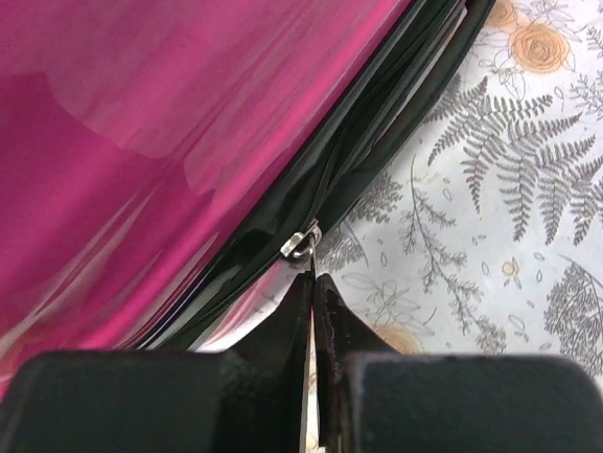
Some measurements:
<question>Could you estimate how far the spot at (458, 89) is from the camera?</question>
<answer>around 0.275 meters</answer>
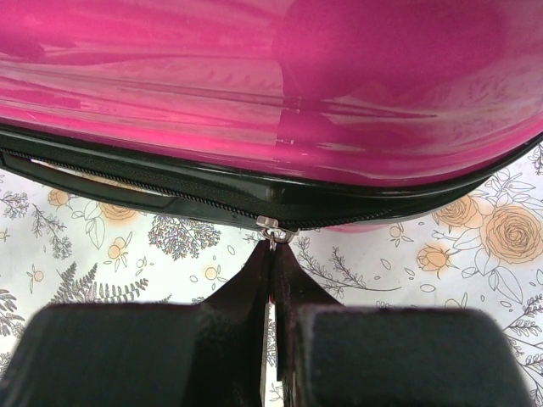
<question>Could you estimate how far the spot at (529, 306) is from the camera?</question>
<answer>around 0.211 meters</answer>
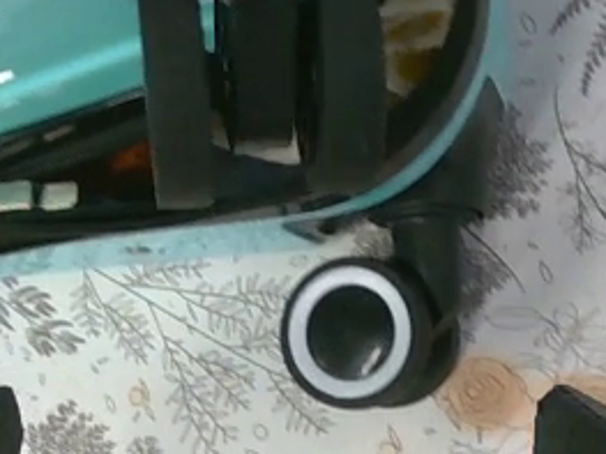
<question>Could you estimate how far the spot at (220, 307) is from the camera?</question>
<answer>around 0.389 meters</answer>
